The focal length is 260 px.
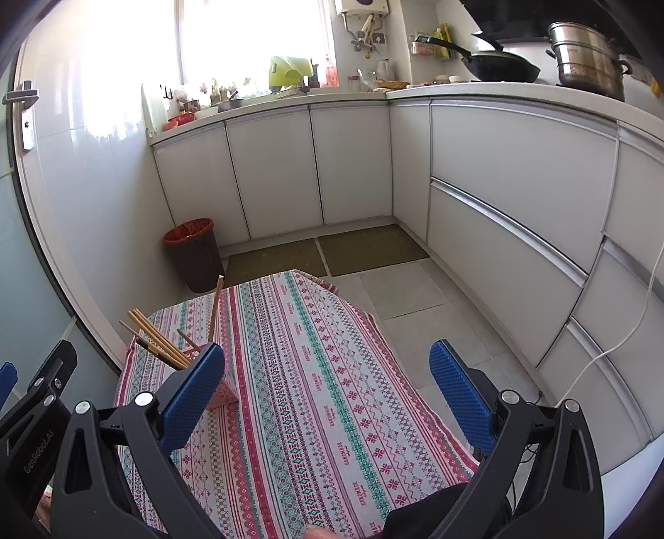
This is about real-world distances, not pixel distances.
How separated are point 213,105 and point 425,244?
5.057 feet

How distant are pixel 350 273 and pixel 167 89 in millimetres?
1574

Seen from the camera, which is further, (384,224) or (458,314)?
(384,224)

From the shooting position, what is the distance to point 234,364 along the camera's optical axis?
0.479 m

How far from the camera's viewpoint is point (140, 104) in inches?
30.39

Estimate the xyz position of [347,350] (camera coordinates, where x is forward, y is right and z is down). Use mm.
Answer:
(485, 38, 151)

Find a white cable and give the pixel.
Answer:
[628, 336]

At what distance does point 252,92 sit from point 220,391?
1769 millimetres

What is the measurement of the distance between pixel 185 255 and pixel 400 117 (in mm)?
1175

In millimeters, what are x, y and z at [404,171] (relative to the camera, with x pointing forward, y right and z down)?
(1138, 373, -502)

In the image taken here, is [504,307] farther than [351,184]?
No

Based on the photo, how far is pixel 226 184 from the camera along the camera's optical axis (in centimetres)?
115.2

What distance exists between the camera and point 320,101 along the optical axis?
3.318 feet

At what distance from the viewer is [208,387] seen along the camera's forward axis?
9.2 cm

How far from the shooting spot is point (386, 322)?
88.6 centimetres

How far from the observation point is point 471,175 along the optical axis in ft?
2.249

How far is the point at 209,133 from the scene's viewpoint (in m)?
0.989

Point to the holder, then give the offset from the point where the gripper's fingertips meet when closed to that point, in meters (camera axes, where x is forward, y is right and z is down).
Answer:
(223,394), offset (0.255, -0.182, 0.173)

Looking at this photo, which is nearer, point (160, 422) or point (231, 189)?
point (160, 422)
